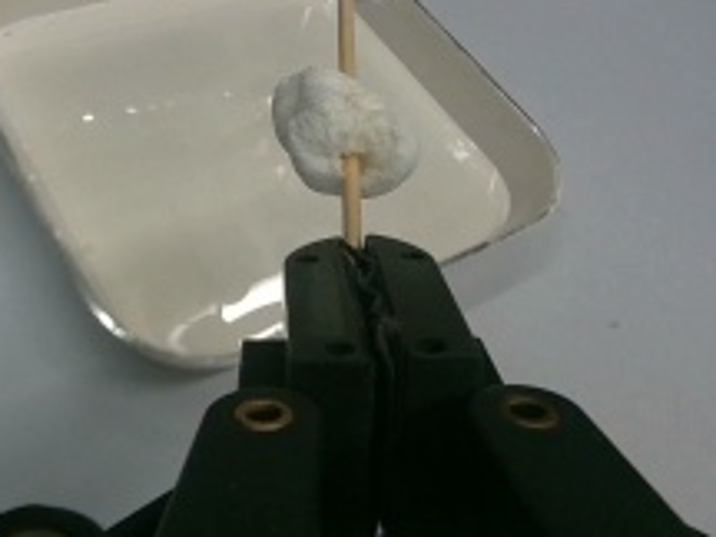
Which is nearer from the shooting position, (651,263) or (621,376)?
(621,376)

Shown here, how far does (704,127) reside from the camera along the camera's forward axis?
295mm

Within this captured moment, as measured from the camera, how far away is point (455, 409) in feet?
0.263

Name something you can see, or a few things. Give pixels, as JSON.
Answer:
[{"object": "white tray", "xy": [64, 227]}, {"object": "wooden skewer", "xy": [353, 183]}]

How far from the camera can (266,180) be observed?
21.5cm

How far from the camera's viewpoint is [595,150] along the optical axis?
0.268 metres

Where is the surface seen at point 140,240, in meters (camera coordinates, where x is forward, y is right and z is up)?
(0.191, -0.059, 0.008)

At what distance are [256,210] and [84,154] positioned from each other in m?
0.052

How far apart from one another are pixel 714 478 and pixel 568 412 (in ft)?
0.501

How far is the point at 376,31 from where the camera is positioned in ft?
0.873

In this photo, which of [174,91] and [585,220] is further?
[585,220]

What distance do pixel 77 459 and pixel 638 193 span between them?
0.203 metres

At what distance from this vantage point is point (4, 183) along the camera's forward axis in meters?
0.190

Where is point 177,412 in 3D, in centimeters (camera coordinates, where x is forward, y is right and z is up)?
(16.9, -4.3, -3.5)

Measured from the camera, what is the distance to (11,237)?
0.182 meters

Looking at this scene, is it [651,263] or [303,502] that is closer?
[303,502]

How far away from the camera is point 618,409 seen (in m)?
0.207

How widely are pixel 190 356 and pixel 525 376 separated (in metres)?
0.095
